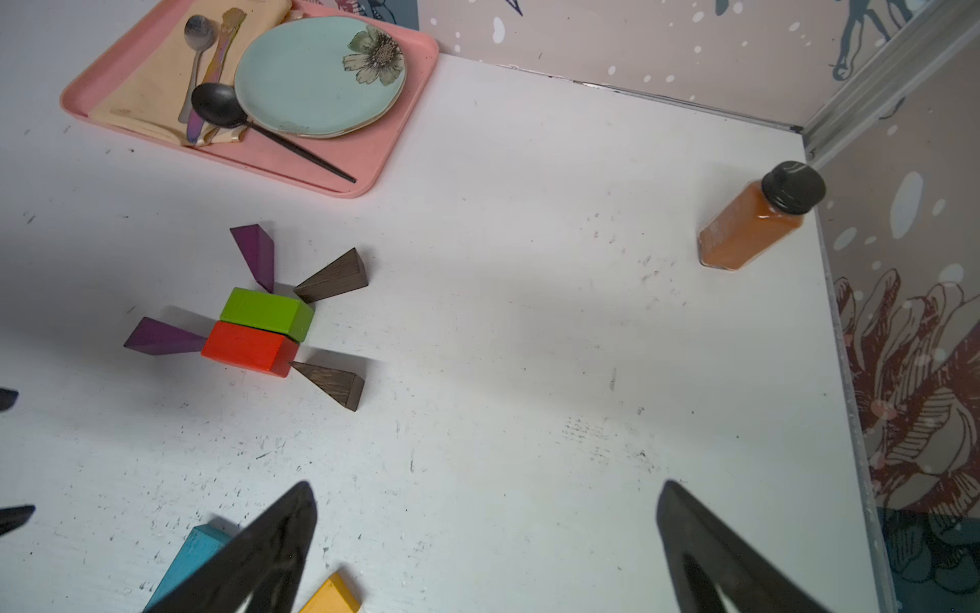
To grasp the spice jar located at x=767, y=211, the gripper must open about 5.2 centimeters.
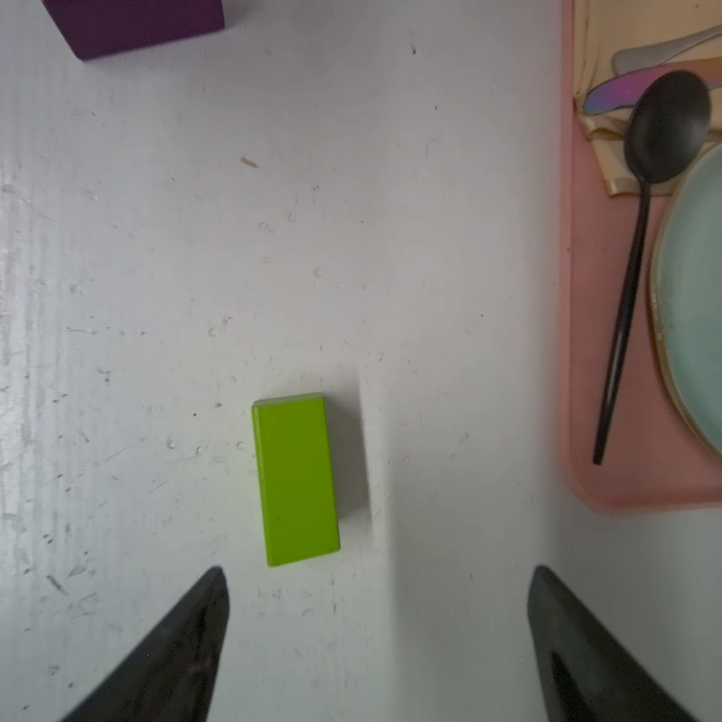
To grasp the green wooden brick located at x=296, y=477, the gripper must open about 2.9 centimeters.
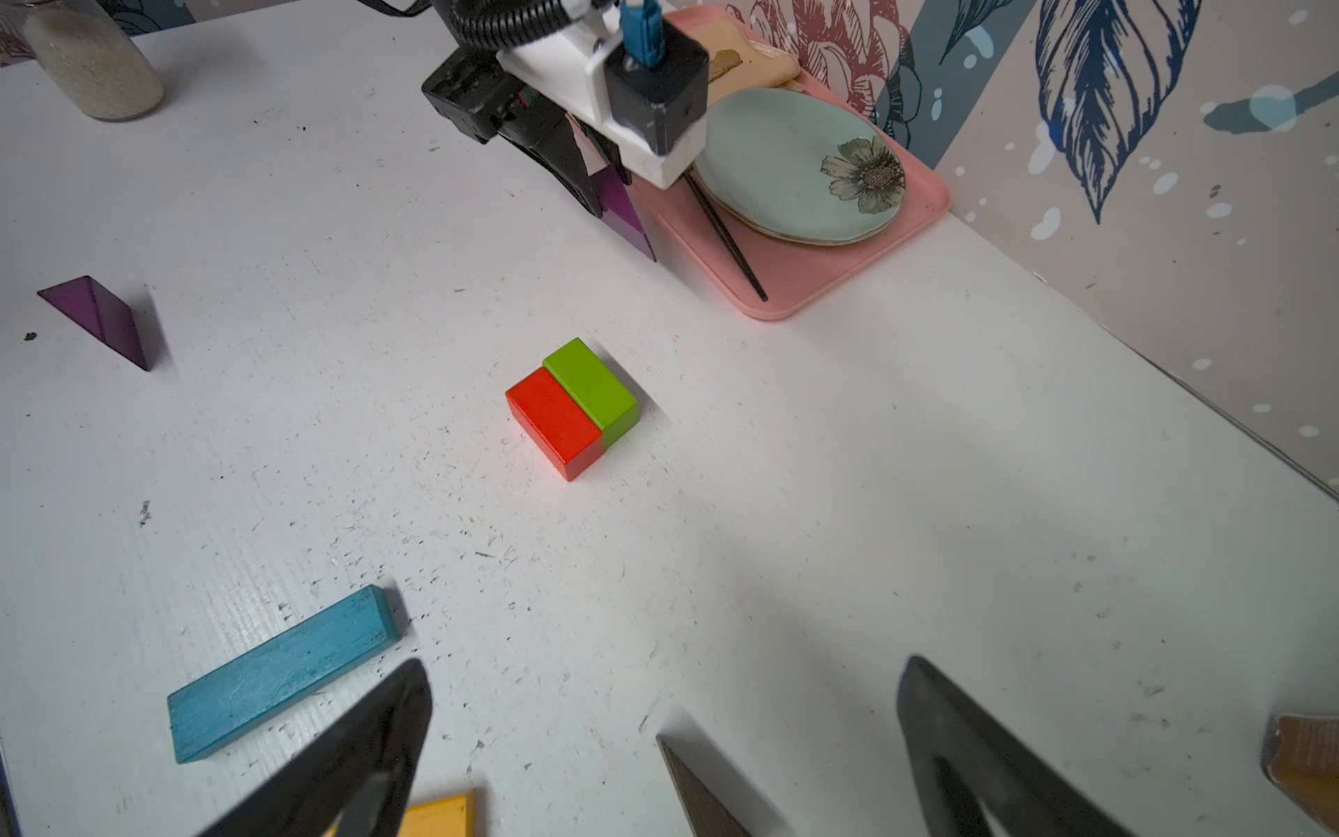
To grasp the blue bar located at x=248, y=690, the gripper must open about 3.1 centimeters.
